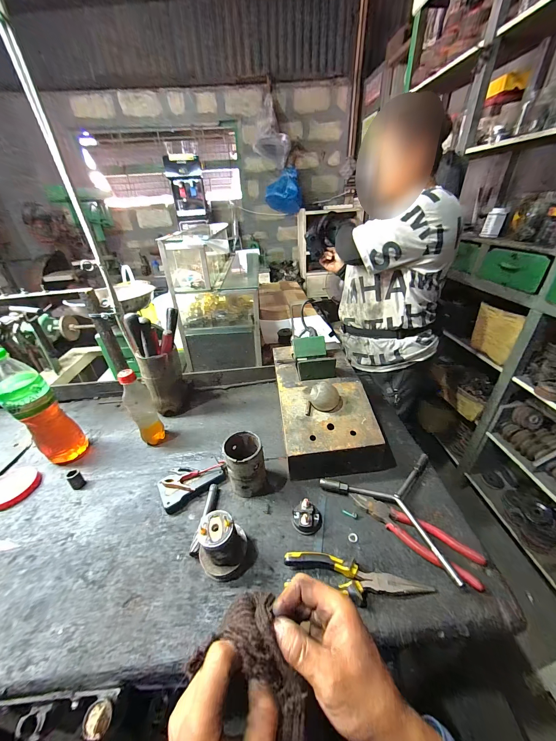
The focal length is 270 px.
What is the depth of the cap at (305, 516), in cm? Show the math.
Edges: (295, 507), (318, 530)
Actual size parallel to the image plane ≈ 5.4 cm
Size in pixels = √((318 - 295)² + (530 - 507)²) = 33 px
Depth = focal length × actual size / size in pixels = 270 × 5.4 / 33 = 44.2 cm
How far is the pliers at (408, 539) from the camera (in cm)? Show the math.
Edges: (345, 492), (478, 580)
Actual size parallel to the image plane ≈ 25.1 cm
Size in pixels = √((478 - 345)² + (580 - 492)²) = 159 px
Depth = focal length × actual size / size in pixels = 270 × 25.1 / 159 = 42.6 cm
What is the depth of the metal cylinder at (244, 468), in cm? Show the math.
Edges: (238, 432), (254, 497)
Actual size parallel to the image plane ≈ 12.4 cm
Size in pixels = √((254 - 238)² + (497 - 432)²) = 67 px
Depth = focal length × actual size / size in pixels = 270 × 12.4 / 67 = 50.0 cm
